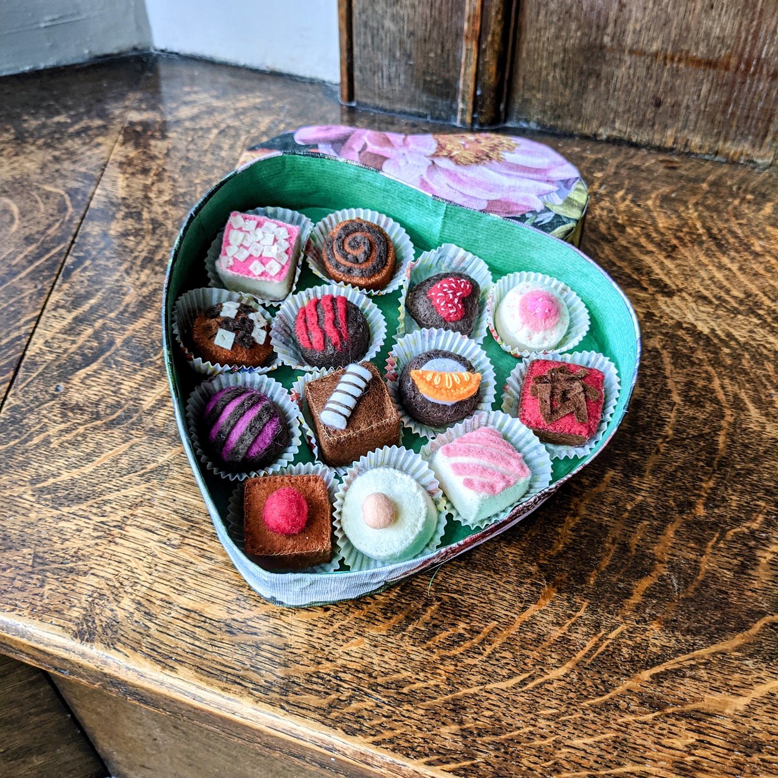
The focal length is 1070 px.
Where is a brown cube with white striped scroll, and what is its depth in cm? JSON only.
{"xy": [351, 413], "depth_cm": 38.0}
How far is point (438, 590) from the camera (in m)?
0.36
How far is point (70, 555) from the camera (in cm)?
36.6
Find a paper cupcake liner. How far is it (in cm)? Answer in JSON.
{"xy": [516, 440], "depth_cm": 39.5}
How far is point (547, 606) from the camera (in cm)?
36.1
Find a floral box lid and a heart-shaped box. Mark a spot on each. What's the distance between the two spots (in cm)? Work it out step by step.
Floral box lid: pixel (461, 171), depth ≈ 44.6 cm
Heart-shaped box: pixel (427, 233), depth ≈ 44.6 cm
Gap across the image ≈ 3.0 cm
Depth gap = 44.6 - 44.6 = 0.0 cm
Straight-line distance = √(gap across the image² + depth gap²) = √(3.0² + 0.0²) = 3.0 cm
